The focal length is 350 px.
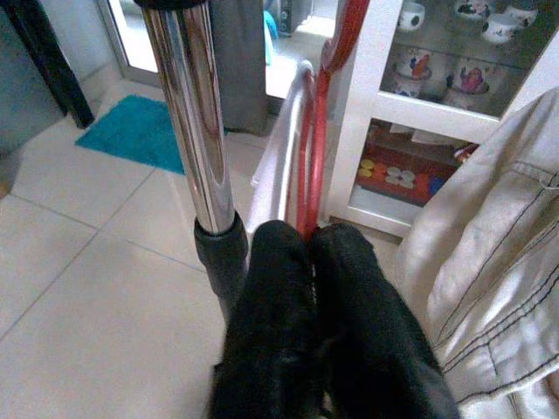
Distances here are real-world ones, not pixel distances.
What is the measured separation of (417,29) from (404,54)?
0.353 feet

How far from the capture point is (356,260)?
7.4 centimetres

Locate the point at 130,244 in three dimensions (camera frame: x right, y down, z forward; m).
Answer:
(-0.435, 0.115, 1.020)

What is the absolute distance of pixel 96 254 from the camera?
100.4 centimetres

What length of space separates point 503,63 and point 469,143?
0.565 feet

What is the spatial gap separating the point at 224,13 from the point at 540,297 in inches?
38.07

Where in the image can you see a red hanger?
(314, 131)

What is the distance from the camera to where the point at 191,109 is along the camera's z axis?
0.434 feet

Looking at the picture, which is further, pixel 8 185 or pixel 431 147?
pixel 8 185

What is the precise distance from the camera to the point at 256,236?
8.5 centimetres

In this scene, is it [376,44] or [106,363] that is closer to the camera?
[376,44]

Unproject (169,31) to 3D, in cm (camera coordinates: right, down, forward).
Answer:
(-3.5, -5.4, 10.9)

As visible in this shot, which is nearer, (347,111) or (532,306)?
(532,306)

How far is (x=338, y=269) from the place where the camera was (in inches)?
2.88

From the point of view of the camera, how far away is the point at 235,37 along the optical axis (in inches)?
38.63

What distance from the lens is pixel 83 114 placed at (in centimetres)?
129.1

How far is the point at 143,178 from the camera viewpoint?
1168 mm

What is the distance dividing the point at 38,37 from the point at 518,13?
1.295 meters
